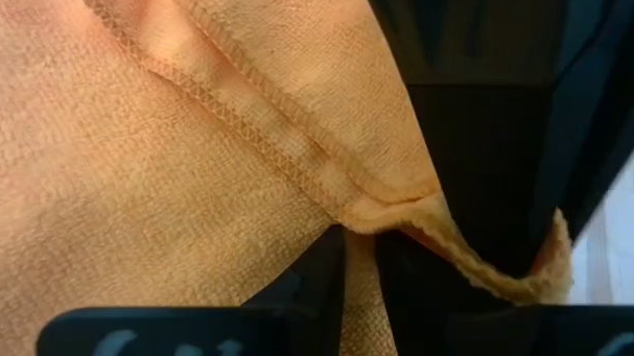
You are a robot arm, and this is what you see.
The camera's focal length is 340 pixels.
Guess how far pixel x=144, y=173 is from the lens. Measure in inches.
About 4.2 in

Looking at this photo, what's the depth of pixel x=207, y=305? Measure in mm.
About 96 mm

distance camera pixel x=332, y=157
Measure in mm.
About 112 mm

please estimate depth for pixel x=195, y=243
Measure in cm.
About 10.1 cm

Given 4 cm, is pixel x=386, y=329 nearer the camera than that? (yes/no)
No

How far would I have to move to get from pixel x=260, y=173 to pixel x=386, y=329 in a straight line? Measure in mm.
About 62 mm

